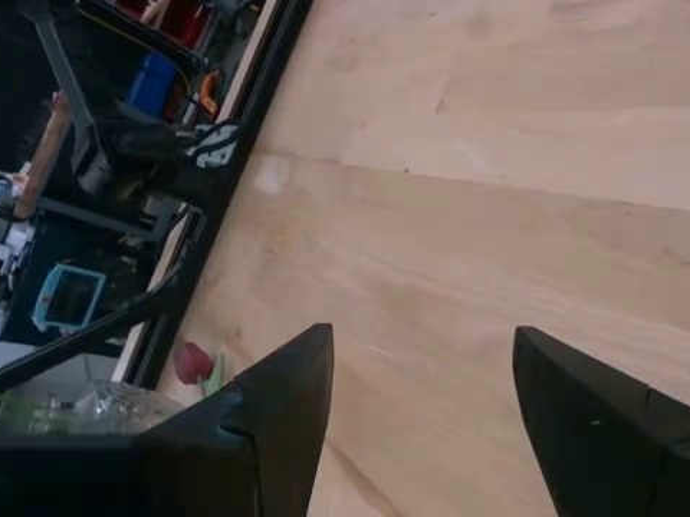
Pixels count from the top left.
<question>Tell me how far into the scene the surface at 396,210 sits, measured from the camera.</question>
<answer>32.9 cm.</answer>
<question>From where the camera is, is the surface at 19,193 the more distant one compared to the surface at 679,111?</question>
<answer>Yes.</answer>
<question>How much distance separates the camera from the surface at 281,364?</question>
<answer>8.2 cm.</answer>
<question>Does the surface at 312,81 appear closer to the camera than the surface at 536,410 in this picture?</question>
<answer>No.</answer>
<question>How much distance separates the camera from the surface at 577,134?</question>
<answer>23.2 cm.</answer>
